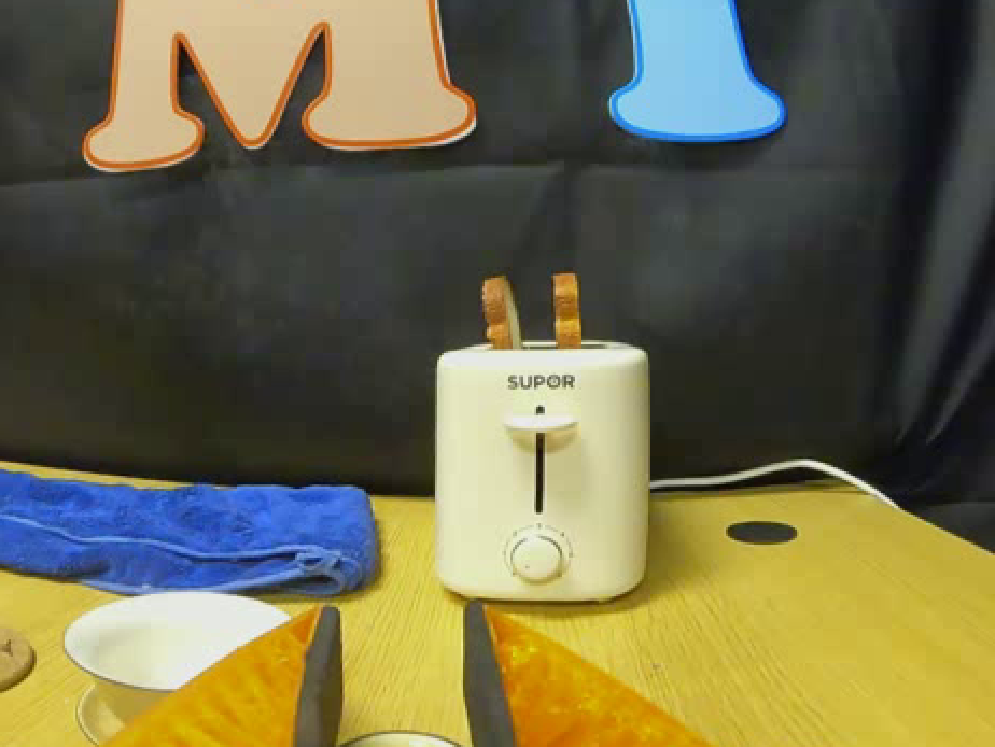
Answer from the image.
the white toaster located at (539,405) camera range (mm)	374
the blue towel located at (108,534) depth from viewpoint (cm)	43.8
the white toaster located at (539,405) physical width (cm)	12.5
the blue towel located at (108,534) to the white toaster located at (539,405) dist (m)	0.321
